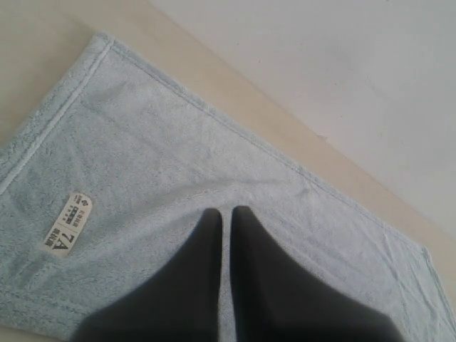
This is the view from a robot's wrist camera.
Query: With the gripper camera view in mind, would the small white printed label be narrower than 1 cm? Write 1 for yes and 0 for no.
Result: 0
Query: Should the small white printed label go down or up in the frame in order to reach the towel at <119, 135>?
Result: Up.
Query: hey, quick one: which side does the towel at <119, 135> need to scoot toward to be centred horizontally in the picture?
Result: Right.
